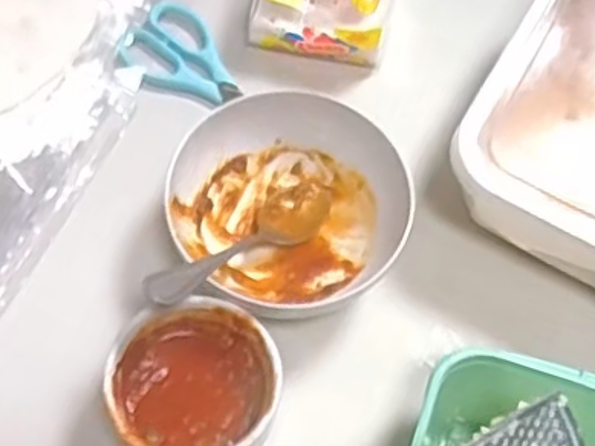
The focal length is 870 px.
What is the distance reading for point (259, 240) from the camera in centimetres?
58.7

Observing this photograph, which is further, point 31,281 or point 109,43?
point 109,43

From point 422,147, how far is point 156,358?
0.26m

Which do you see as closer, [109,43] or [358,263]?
[358,263]

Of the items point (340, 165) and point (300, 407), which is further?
point (340, 165)

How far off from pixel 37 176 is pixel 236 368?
0.689 feet

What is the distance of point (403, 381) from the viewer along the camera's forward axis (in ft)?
1.93

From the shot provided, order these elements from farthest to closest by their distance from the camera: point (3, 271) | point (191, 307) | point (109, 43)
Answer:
point (109, 43) → point (3, 271) → point (191, 307)

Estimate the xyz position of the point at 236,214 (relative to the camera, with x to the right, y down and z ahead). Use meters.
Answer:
(-0.044, -0.006, 0.621)

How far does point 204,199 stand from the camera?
0.60 meters

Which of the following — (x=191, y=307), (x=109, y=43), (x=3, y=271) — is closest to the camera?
(x=191, y=307)

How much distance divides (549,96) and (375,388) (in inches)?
9.06

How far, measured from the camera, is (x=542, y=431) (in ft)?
1.52

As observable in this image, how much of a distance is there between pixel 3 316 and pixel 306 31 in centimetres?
30.6

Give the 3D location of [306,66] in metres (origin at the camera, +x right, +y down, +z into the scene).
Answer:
(0.007, -0.127, 0.702)

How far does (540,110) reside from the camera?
0.59 m

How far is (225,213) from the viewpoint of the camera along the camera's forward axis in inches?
24.22

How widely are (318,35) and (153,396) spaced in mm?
302

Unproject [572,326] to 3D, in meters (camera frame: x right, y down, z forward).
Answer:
(0.198, 0.074, 0.627)

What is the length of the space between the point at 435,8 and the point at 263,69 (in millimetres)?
169

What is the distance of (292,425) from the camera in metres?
0.56

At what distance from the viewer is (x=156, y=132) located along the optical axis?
26.05 inches

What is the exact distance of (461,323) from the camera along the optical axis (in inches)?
24.85
